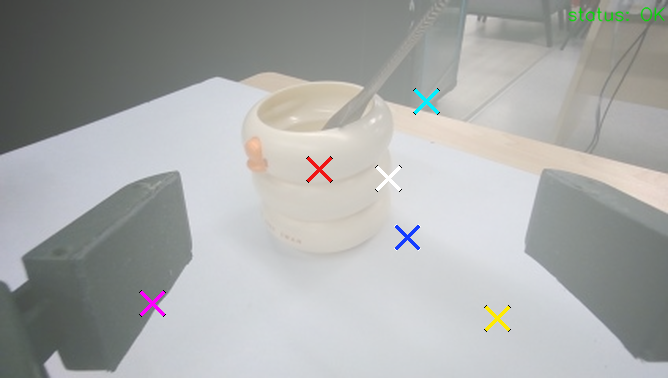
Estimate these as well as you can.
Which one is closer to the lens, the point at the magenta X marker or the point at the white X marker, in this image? point at the magenta X marker
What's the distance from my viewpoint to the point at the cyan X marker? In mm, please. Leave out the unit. 1867
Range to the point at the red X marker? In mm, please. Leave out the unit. 205
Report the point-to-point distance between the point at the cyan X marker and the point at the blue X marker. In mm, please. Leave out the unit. 1741
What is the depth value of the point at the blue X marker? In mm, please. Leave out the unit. 264
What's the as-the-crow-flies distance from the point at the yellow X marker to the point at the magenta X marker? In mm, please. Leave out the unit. 199
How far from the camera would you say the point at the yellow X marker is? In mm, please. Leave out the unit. 206
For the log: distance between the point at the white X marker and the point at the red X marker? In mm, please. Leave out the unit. 63
